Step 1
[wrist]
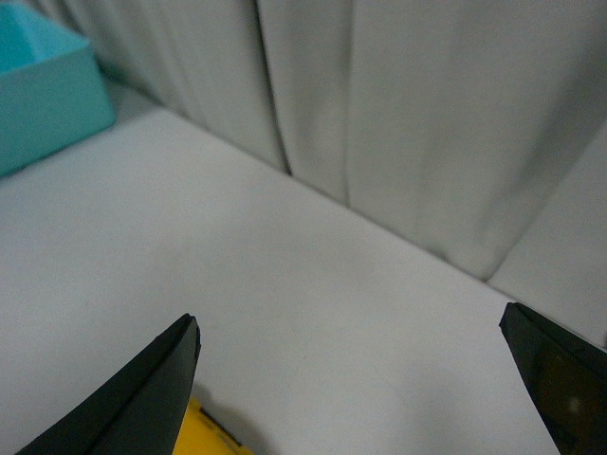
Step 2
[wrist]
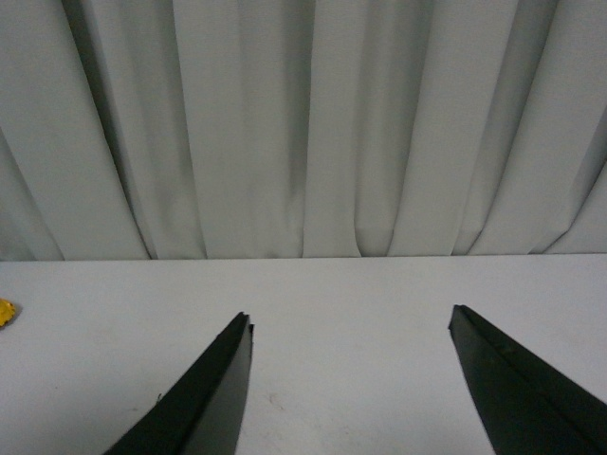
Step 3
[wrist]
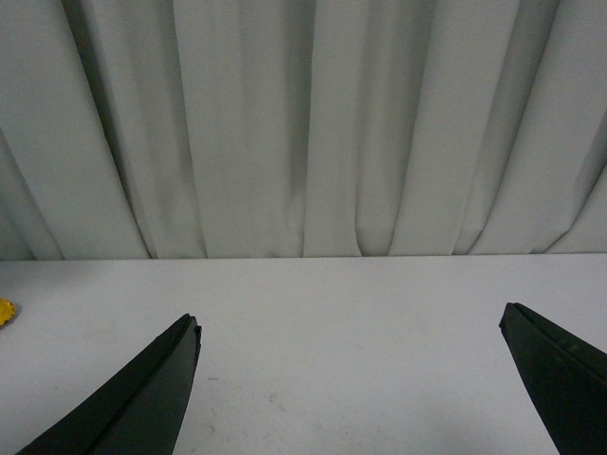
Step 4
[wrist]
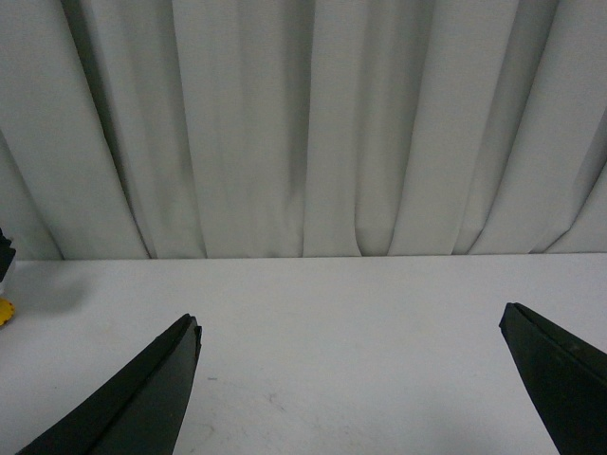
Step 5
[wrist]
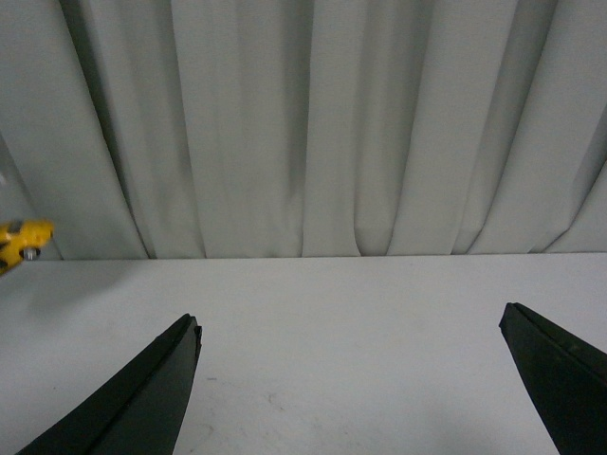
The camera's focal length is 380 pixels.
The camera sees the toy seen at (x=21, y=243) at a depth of 36.8cm.
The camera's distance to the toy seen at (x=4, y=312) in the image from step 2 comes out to 46.5cm.
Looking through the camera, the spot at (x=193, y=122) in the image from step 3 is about 43.7cm away.
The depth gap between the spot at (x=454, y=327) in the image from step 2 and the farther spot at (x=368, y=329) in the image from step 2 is 36.5cm.
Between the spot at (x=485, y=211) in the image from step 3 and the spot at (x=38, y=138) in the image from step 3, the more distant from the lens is the spot at (x=485, y=211) in the image from step 3.
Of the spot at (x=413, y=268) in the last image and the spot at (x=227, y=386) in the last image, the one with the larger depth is the spot at (x=413, y=268) in the last image.
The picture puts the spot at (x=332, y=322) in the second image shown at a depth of 47.1cm.
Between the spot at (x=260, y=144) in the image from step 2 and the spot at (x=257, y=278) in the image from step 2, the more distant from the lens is the spot at (x=257, y=278) in the image from step 2.
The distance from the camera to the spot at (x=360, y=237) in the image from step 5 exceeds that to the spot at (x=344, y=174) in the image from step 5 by 8.2cm.
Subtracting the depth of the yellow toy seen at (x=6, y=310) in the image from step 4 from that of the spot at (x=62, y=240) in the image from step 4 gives 8.2cm.
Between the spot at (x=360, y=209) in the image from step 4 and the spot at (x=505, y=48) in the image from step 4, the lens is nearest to the spot at (x=505, y=48) in the image from step 4.
